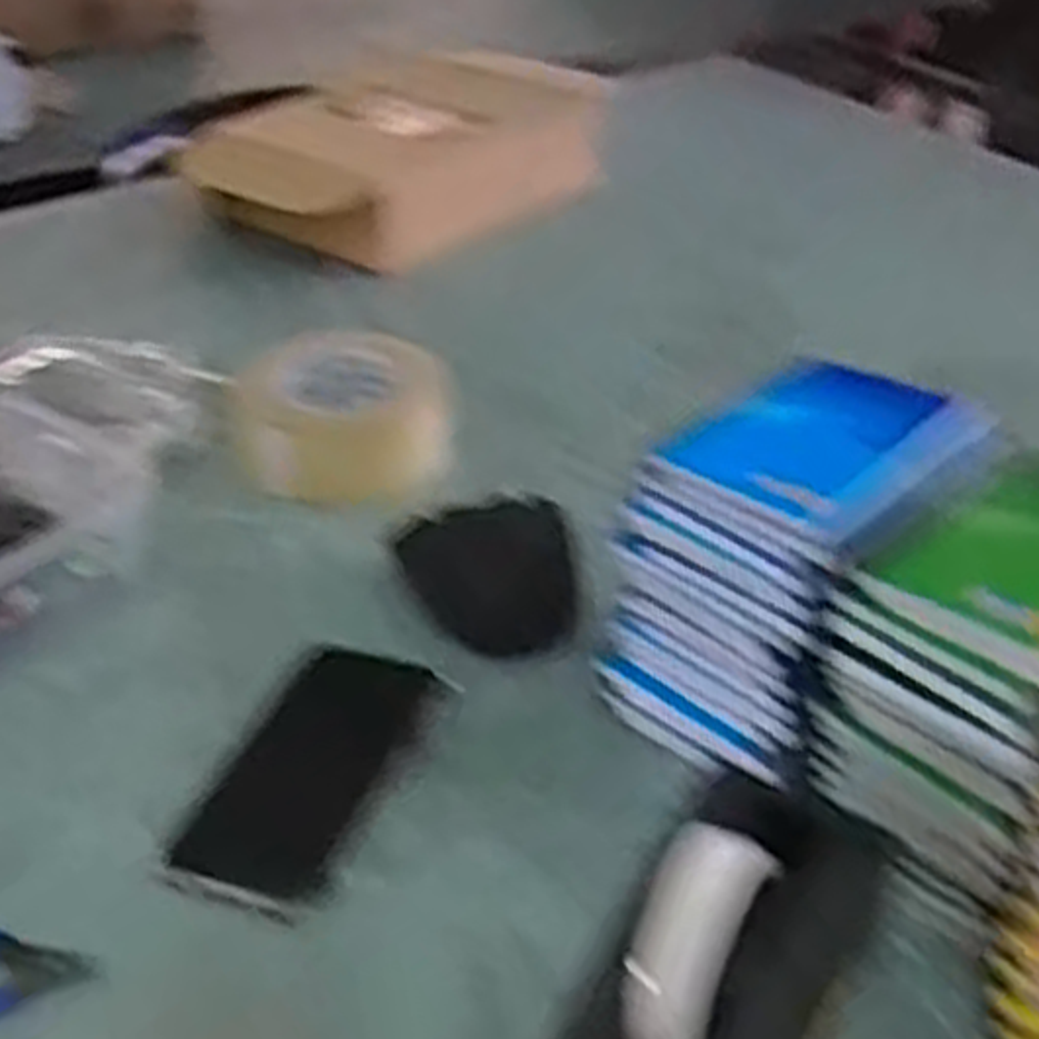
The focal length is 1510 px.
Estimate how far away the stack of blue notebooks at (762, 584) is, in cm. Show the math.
Opposite edges: (877, 375), (644, 737)
Actual size across the line of sight ≈ 19.7 cm
Apparent size = √((877 - 644)² + (737 - 375)²) = 431 px
Distance = focal length · actual size / apparent size = 1510 · 19.7 / 431 = 69.0 cm
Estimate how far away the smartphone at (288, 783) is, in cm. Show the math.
Opposite edges: (382, 655), (229, 903)
Actual size across the line of sight ≈ 13.3 cm
Apparent size = √((382 - 229)² + (903 - 655)²) = 291 px
Distance = focal length · actual size / apparent size = 1510 · 13.3 / 291 = 69.0 cm
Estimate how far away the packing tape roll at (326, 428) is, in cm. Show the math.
Opposite edges: (227, 418), (452, 418)
Actual size across the line of sight ≈ 14.0 cm
Apparent size = 452 - 227 = 225 px
Distance = focal length · actual size / apparent size = 1510 · 14.0 / 225 = 94.0 cm
